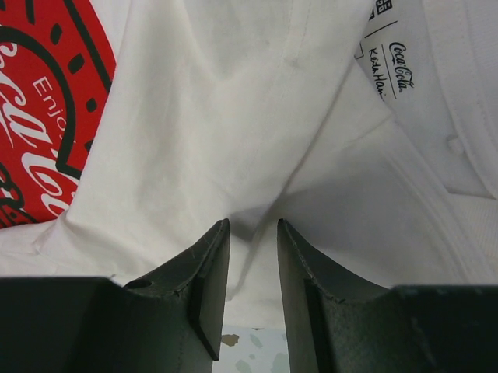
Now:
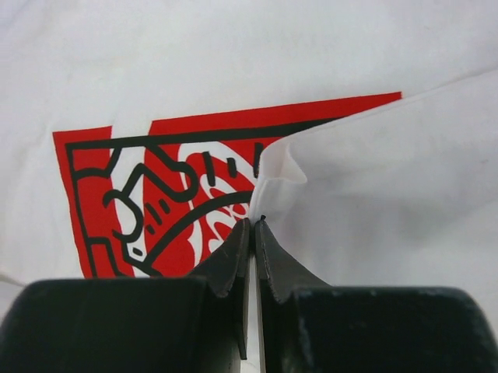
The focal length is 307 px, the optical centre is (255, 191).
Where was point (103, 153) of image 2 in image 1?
out of view
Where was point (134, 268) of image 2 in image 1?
out of view
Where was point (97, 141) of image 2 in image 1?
out of view
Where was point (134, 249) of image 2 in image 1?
out of view
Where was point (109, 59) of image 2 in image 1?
out of view
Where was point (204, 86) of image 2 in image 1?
out of view
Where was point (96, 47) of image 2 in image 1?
out of view
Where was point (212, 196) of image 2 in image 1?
out of view
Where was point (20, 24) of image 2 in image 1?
out of view
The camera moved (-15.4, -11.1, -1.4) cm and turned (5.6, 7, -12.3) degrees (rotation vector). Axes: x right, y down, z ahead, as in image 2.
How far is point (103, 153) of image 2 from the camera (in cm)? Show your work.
In image 1: out of view, so can't triangulate
Depth by eye ~ 22.7 cm
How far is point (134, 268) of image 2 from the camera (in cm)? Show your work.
In image 1: out of view, so can't triangulate
Depth by eye ~ 24.4 cm
